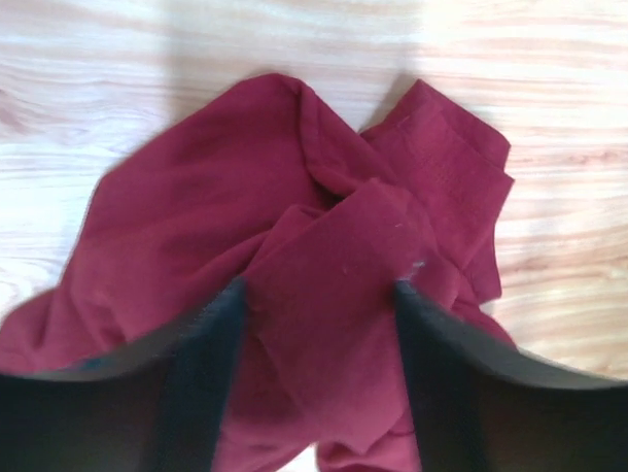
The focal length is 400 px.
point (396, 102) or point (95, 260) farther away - point (396, 102)
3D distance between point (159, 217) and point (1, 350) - 0.108 m
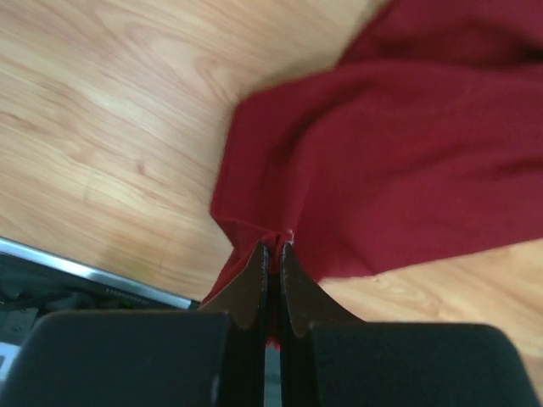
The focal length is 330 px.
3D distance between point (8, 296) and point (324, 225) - 0.242 m
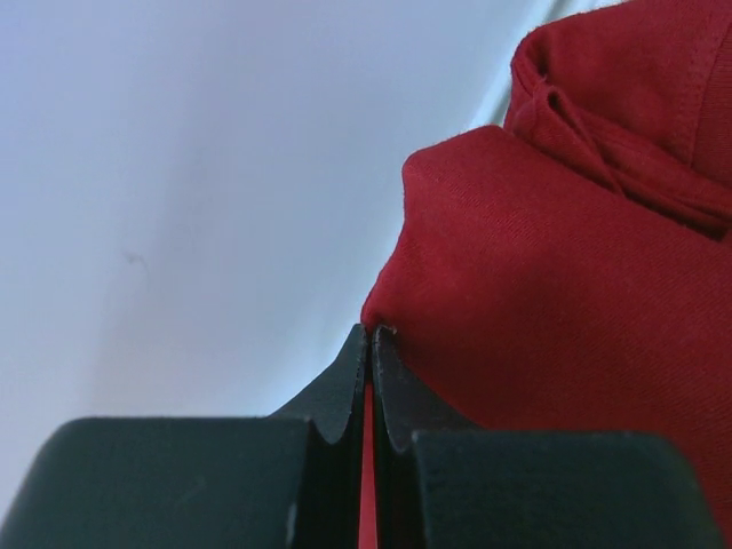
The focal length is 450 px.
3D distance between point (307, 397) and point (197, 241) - 0.156 m
